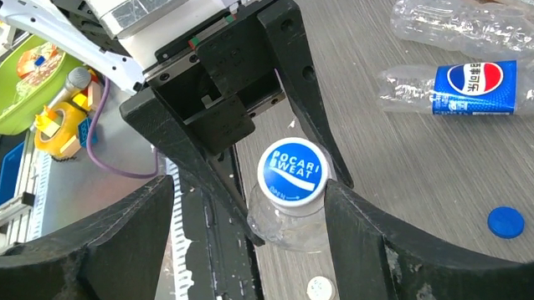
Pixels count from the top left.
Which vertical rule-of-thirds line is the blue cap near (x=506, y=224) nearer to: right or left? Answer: right
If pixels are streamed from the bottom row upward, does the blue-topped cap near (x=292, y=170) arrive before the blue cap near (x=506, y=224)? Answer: no
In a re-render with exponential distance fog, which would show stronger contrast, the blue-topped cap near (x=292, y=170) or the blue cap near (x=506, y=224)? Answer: the blue-topped cap
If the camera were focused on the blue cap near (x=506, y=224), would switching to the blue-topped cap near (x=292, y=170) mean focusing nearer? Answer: yes
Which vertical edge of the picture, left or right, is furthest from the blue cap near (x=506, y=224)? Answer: left
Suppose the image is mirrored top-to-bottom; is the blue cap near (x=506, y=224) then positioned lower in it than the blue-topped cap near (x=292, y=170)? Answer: no
